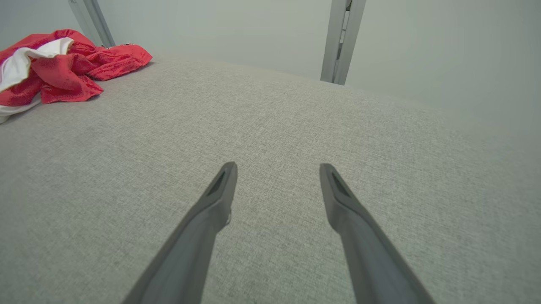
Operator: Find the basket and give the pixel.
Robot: I can't find the basket in this picture.
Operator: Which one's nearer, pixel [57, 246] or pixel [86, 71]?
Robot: Pixel [57, 246].
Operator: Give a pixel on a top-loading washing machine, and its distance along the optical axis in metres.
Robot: I don't see a top-loading washing machine.
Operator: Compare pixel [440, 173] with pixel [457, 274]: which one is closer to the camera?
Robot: Pixel [457, 274].
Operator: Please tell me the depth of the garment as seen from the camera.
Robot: ~0.272m.
